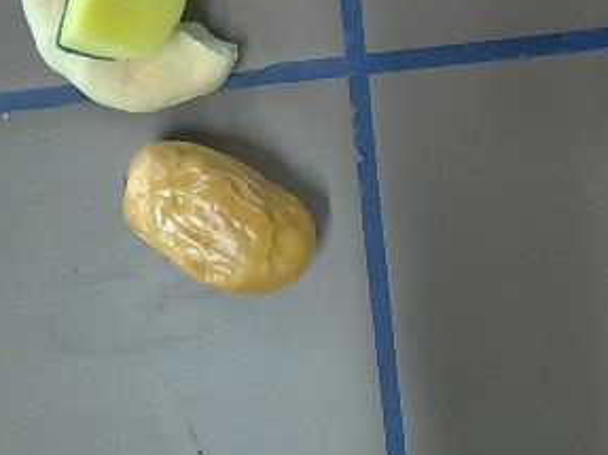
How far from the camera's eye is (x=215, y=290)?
0.495 metres

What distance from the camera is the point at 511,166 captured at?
47.9 centimetres

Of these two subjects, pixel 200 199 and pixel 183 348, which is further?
pixel 183 348

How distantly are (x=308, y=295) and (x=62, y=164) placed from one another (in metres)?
0.137

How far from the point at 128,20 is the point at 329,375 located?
0.196 metres

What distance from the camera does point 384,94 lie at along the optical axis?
481mm

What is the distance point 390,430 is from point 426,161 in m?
0.138

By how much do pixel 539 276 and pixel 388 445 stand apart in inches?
4.54

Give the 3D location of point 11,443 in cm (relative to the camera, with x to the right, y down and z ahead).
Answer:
(-14.9, 11.1, 50.7)

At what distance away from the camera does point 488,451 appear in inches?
19.33

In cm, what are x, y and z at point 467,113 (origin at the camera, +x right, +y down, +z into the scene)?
(8.0, -5.6, 47.8)

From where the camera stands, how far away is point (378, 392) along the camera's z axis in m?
0.493

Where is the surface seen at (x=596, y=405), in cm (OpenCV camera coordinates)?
(14.8, 9.0, 48.5)

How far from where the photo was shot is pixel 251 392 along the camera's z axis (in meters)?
0.497

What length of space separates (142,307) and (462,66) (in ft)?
0.652

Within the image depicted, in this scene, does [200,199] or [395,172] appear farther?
[395,172]

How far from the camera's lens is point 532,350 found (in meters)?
0.485

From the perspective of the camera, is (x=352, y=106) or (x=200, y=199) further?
(x=352, y=106)

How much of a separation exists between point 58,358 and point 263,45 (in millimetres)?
188

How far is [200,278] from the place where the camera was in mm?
466

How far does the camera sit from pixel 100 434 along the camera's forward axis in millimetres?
504
